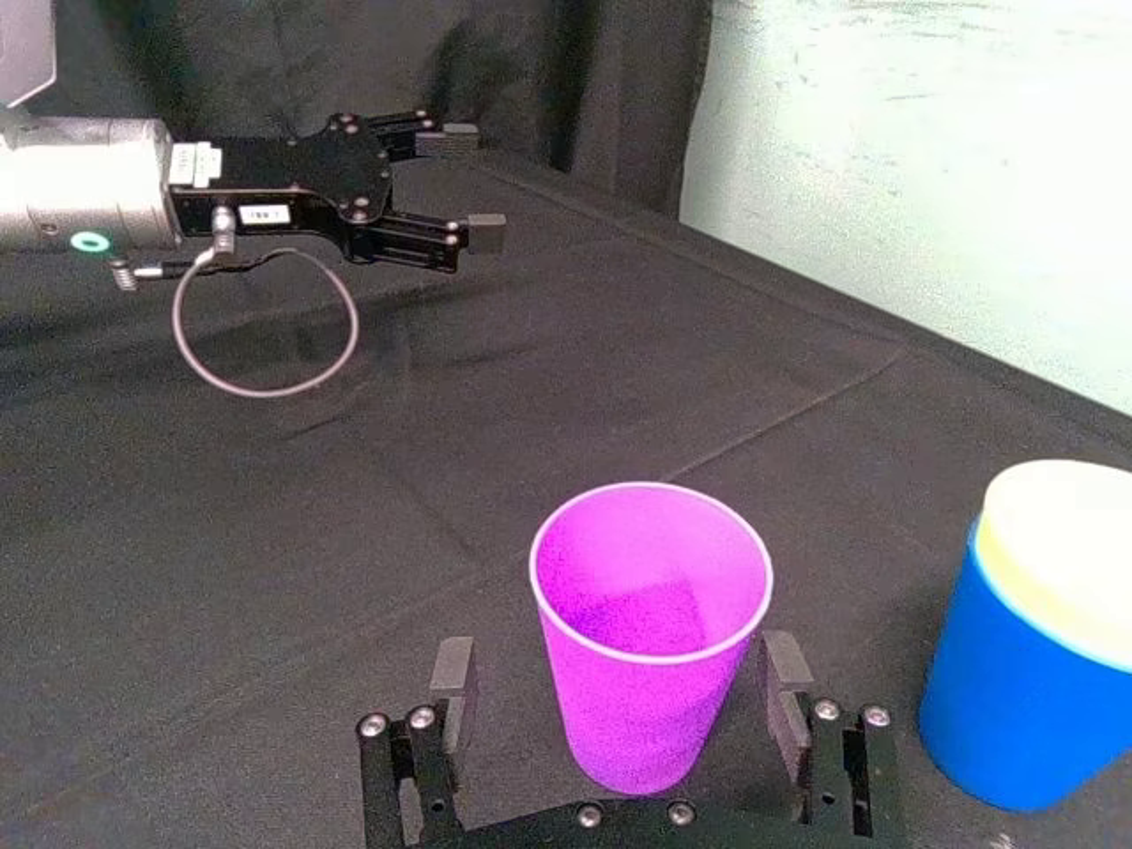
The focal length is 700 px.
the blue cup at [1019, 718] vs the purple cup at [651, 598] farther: the purple cup
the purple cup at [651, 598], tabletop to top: 83 millimetres
